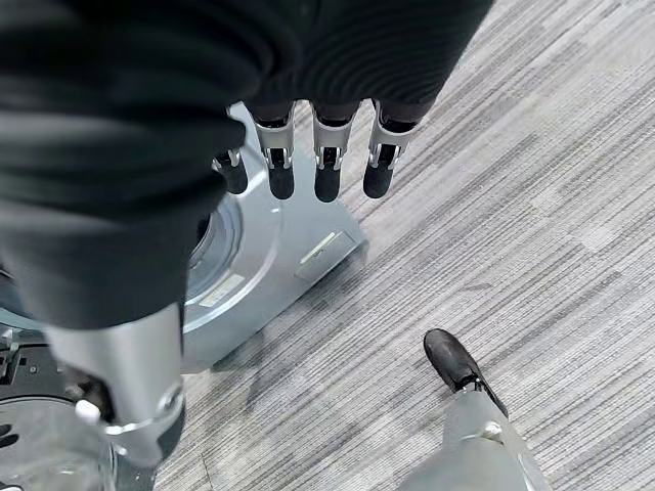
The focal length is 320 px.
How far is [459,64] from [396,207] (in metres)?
0.385

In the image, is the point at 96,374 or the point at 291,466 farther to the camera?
the point at 291,466

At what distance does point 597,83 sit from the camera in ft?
2.119

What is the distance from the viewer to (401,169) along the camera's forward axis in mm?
769

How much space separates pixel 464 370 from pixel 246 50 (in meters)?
0.622

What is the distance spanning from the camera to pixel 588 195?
0.602 meters

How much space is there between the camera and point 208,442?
79.2 centimetres

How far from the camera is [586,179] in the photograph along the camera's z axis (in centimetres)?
60.9

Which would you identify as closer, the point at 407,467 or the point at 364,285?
the point at 407,467

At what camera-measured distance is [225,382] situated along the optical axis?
0.819 metres

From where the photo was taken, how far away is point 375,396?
2.162 ft

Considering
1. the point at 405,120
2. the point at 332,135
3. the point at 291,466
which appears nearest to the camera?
the point at 405,120

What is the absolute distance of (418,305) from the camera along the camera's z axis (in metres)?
0.670

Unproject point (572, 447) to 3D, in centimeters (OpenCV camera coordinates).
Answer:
(42.8, 30.7, 52.4)

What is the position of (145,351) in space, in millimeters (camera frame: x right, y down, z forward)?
(-35, 19, 69)

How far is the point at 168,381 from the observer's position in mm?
78

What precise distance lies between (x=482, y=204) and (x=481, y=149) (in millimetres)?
128

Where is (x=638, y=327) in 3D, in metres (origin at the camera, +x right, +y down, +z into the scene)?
(0.541, 0.112, 0.528)

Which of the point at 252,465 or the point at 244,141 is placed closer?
the point at 244,141

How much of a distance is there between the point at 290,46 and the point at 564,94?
0.854 meters

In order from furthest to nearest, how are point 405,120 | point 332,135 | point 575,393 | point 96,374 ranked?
point 575,393 > point 332,135 > point 405,120 > point 96,374

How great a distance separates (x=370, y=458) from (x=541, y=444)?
0.297 meters
